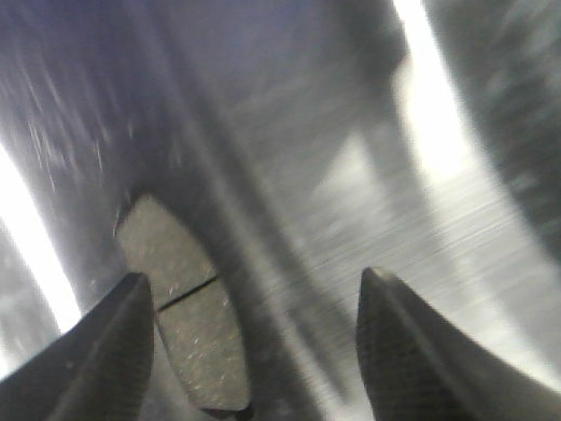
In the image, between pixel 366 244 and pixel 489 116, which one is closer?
pixel 366 244

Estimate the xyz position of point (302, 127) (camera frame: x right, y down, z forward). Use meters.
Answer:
(0.011, -0.043, 0.271)

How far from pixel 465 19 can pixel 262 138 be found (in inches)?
5.50

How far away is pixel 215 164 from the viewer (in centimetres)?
26.0

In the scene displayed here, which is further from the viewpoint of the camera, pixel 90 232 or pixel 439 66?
pixel 439 66

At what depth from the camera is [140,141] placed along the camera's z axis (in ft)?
0.838

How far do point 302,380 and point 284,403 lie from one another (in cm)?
1.2

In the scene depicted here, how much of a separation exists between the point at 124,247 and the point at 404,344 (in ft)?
0.578

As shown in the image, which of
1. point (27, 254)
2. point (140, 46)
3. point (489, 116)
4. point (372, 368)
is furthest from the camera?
point (489, 116)

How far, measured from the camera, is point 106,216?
0.806ft

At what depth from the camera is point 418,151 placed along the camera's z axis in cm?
28.0

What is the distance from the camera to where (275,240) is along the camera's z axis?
258 mm

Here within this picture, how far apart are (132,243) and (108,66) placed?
91 mm

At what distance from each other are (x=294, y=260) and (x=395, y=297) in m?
0.154

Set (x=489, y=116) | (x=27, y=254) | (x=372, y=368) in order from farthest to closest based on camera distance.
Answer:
1. (x=489, y=116)
2. (x=27, y=254)
3. (x=372, y=368)

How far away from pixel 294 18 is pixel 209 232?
125 millimetres

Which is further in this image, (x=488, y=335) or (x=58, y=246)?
(x=488, y=335)

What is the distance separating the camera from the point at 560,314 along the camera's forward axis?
10.92 inches

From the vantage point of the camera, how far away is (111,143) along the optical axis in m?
0.253

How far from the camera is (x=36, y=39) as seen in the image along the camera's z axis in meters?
0.257

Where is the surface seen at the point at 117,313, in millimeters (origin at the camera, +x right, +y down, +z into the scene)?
(-29, 18, 95)

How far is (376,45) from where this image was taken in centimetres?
28.8

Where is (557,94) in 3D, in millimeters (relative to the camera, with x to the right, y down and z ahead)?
(154, -65, 302)
